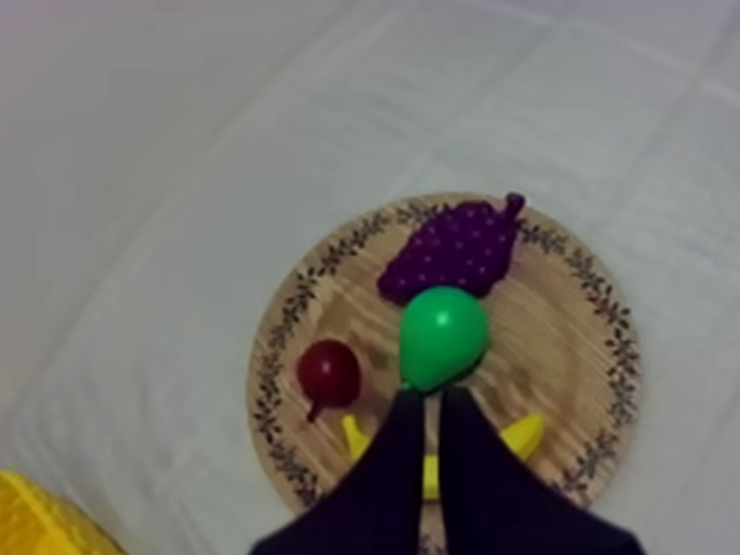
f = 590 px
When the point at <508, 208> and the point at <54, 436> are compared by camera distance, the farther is the point at <54, 436>.
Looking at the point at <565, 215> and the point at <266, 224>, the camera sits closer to the point at <565, 215>.
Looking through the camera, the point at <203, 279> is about 0.592 meters away.
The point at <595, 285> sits 0.464 meters from the camera.
